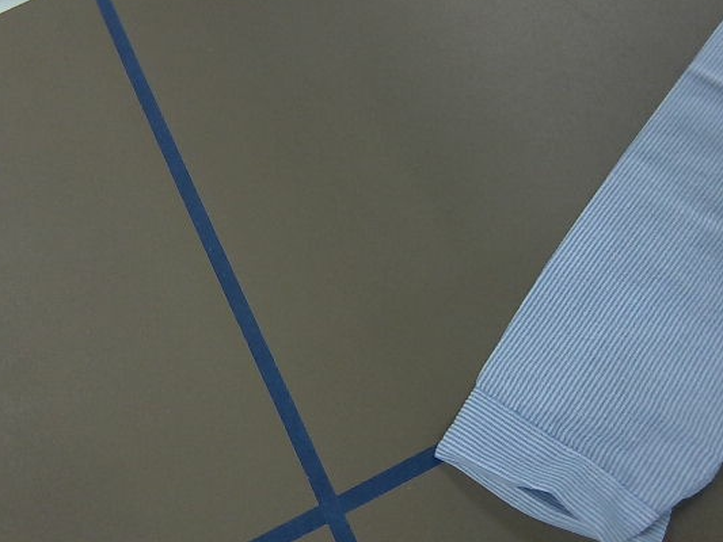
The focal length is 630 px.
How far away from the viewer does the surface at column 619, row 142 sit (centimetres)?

38

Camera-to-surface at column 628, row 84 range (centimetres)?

39

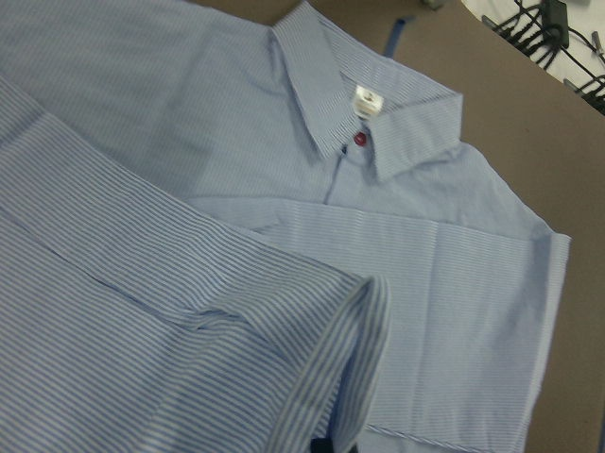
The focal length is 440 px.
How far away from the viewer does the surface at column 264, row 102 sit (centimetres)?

32

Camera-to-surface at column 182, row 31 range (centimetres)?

30

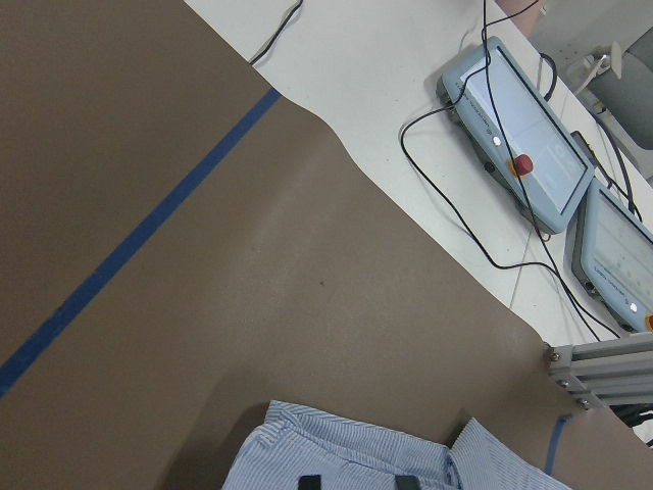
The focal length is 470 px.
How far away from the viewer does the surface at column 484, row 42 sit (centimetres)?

77

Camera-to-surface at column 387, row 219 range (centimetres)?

42

